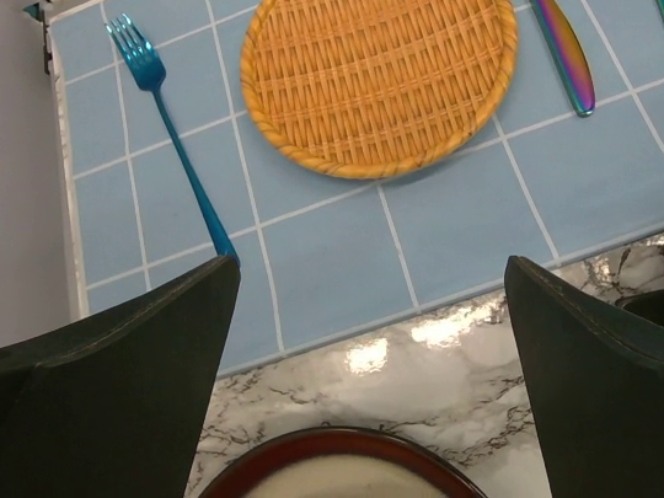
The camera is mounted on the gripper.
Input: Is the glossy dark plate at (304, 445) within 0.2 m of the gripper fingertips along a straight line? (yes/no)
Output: yes
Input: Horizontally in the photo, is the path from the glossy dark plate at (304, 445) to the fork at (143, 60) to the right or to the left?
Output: left
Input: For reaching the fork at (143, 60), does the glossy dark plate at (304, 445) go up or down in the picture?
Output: up
